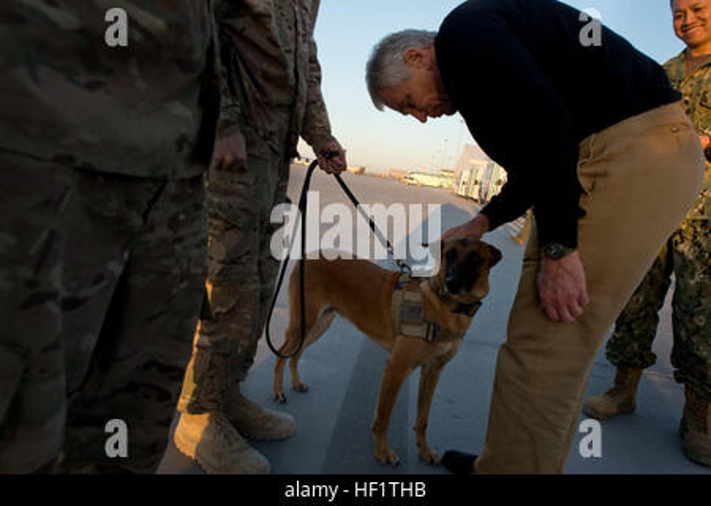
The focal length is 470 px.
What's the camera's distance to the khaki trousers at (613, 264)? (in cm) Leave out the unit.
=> 95.8
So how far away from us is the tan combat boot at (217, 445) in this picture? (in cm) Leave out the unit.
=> 129.3
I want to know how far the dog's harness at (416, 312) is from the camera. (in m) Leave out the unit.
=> 1.523
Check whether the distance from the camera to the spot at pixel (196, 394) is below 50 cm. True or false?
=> False.
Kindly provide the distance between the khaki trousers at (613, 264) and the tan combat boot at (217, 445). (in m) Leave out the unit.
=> 1.099
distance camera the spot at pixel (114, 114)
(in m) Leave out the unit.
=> 0.660
